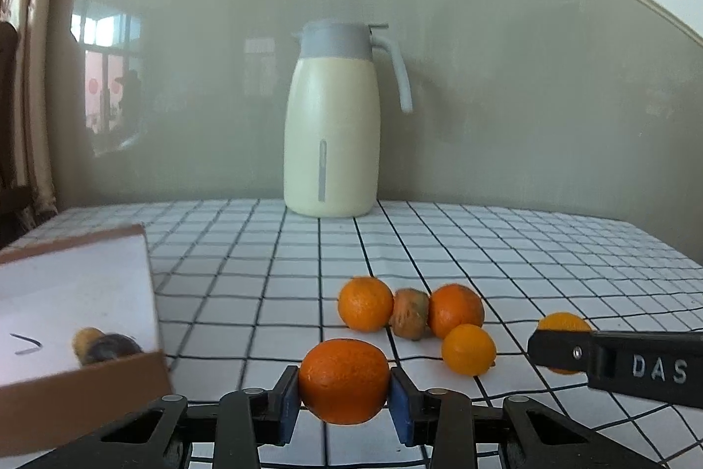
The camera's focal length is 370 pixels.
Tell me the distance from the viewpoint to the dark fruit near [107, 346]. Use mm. 167 mm
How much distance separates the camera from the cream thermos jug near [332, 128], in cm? 43.1 cm
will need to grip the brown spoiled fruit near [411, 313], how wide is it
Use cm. 2.4 cm
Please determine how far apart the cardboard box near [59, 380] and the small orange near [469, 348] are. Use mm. 218 mm
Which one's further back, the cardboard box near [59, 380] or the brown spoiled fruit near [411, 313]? The brown spoiled fruit
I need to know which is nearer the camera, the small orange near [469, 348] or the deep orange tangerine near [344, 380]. The deep orange tangerine
